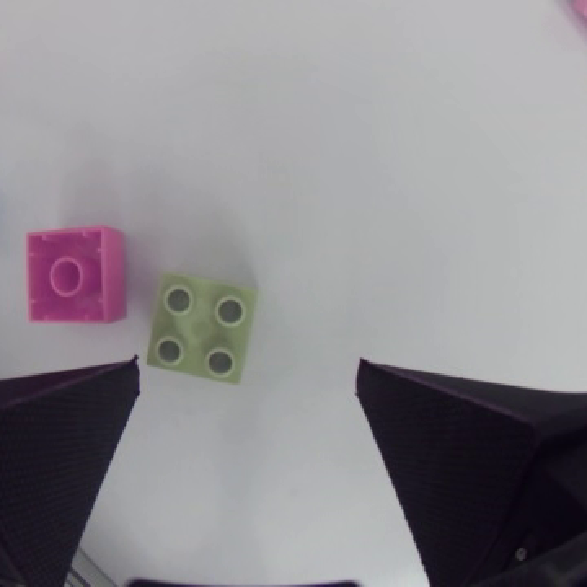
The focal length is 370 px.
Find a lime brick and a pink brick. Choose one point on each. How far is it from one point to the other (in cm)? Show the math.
Lime brick: pixel (204, 328), depth ≈ 11.2 cm
Pink brick: pixel (75, 276), depth ≈ 11.5 cm
Difference in the image plane ≈ 4.7 cm
Depth difference = 11.5 − 11.2 = 0.3 cm
Total distance = √(difference in the image plane² + depth difference²) = √(4.7² + 0.3²) = 4.7 cm
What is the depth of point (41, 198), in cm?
13.3
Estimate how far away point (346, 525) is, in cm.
13.2
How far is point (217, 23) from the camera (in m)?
0.133
